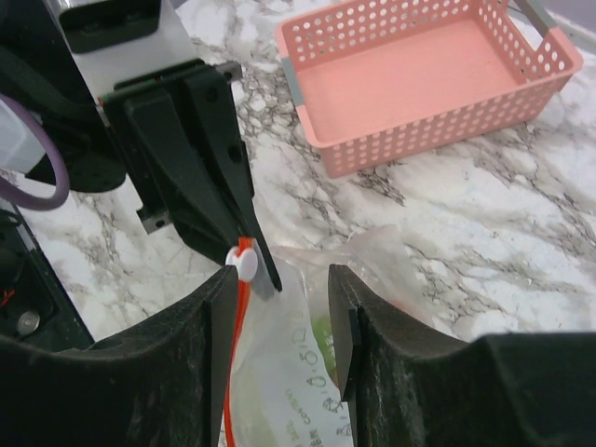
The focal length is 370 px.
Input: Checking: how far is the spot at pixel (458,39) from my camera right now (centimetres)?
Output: Roughly 51.1 cm
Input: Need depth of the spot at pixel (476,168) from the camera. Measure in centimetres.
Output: Roughly 43.5 cm
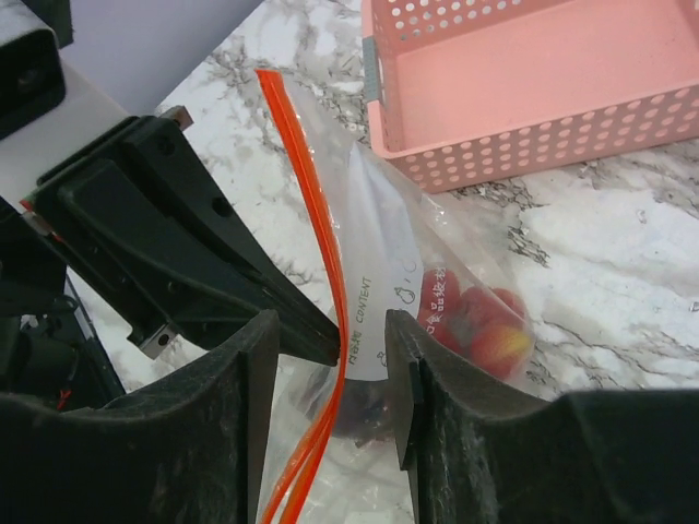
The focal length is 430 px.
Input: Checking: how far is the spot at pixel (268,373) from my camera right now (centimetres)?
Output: Roughly 12.4 cm
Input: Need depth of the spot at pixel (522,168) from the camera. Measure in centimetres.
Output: Roughly 37.6 cm
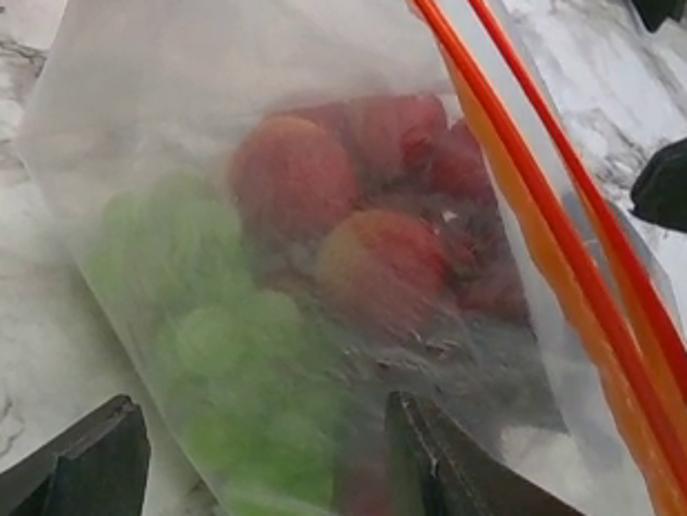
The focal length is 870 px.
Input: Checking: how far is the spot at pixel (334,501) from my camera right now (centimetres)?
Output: Roughly 21.9 cm
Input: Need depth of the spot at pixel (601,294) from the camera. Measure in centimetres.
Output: Roughly 13.5 cm
